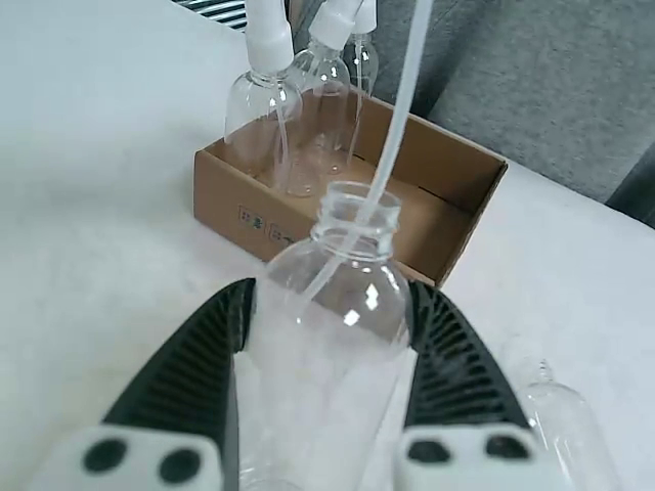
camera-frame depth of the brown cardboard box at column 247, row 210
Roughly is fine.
28 cm.
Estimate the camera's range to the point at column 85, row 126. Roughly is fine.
39 cm.
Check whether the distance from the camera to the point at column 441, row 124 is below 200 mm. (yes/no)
No.
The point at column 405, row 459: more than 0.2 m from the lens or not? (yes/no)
No.
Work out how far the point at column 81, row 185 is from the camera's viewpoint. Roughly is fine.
33 cm.
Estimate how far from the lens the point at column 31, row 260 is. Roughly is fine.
27 cm.
